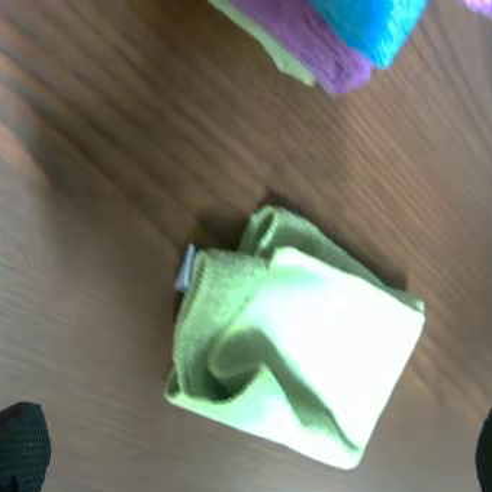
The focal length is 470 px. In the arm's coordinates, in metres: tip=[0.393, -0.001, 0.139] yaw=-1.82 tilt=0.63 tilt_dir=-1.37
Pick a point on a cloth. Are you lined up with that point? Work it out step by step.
Cloth: pixel (298, 334)
Where the gripper would land, going straight down: (76, 281)
Offset right in the picture ≈ 0.104 m
Offset up in the picture ≈ -0.035 m
Picture right, in the arm's axes = (cos(yaw), sin(yaw)) = (cos(-1.82), sin(-1.82)) = (-0.247, -0.969)
Picture up, in the arm's axes = (-sin(yaw), cos(yaw)) = (0.969, -0.247)
Move = offset right · picture right + offset up · picture up = 0.104 · (-0.247, -0.969) + (-0.035) · (0.969, -0.247) = (-0.060, -0.092) m
Goal = tip + move = (0.393, -0.001) + (-0.060, -0.092) = (0.333, -0.093) m
Distance to move = √((-0.060)² + (-0.092)²) = 0.110 m
Lined up (within 0.02 m)? 0.110 ≥ 0.02, so no
